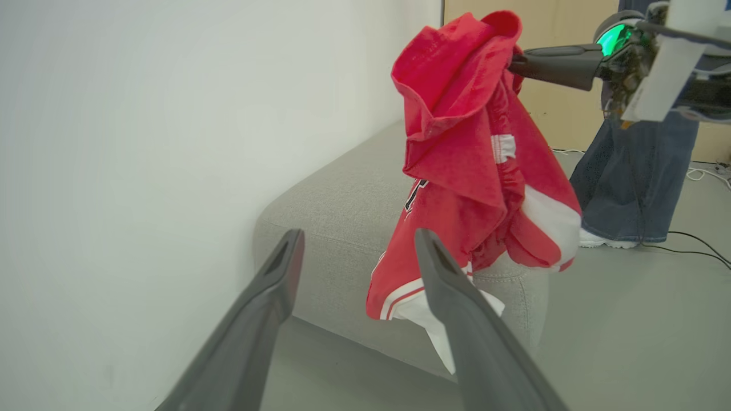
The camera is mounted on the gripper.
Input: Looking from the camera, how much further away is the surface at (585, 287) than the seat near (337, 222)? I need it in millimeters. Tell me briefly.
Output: Roughly 247 millimeters farther from the camera.
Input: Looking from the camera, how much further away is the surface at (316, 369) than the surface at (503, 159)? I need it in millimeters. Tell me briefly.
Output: Roughly 380 millimeters farther from the camera.
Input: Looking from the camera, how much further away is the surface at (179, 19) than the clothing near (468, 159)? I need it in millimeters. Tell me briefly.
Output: Roughly 202 millimeters farther from the camera.
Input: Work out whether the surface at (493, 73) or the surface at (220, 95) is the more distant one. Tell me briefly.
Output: The surface at (220, 95), by depth.
